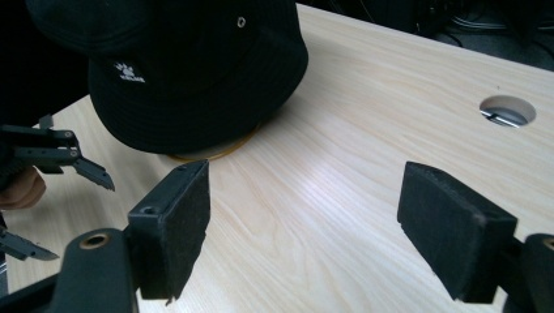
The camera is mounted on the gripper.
- How far is the spot at pixel (212, 193) from where the picture was taken?
- 32.3 cm
- What's the distance to the hat seen at (188, 64) from the camera position?
- 24.6 cm
- What distance is there between the spot at pixel (213, 119) and the spot at pixel (337, 271)?
- 19.1 cm
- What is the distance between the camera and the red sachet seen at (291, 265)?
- not found
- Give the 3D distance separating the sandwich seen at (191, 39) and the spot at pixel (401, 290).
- not in view
